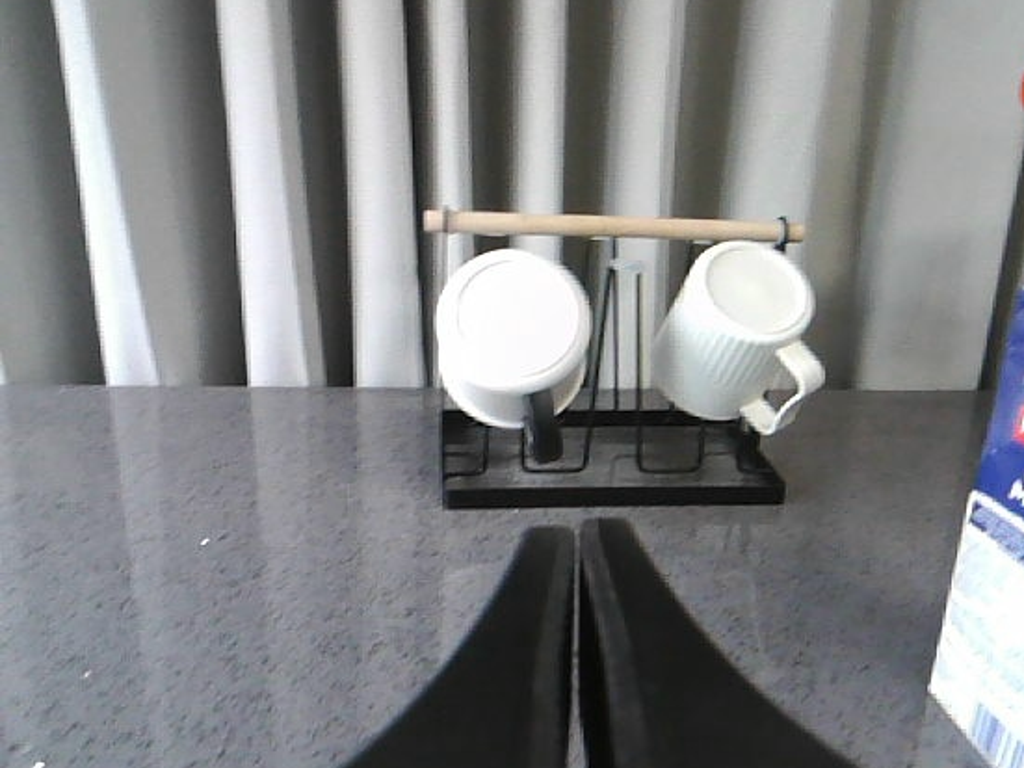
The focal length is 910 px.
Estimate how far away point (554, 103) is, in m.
0.68
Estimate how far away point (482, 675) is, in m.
0.08
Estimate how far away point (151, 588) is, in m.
0.47
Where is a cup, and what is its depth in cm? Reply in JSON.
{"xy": [740, 311], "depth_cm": 52.6}
